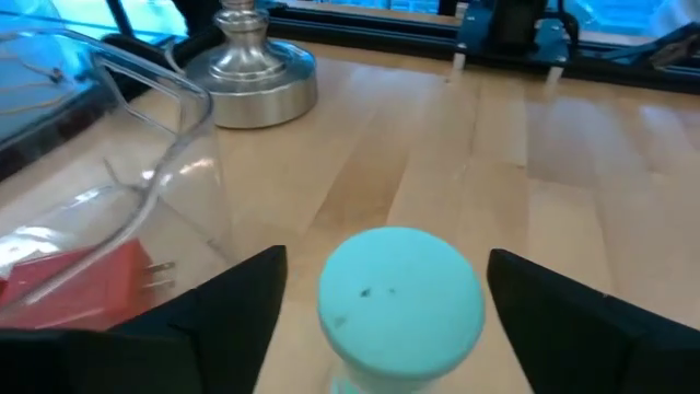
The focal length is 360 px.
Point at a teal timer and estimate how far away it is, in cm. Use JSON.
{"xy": [399, 289], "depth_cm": 9.2}
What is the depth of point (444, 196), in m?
0.26
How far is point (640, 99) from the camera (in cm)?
37.2
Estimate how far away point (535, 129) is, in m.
0.33
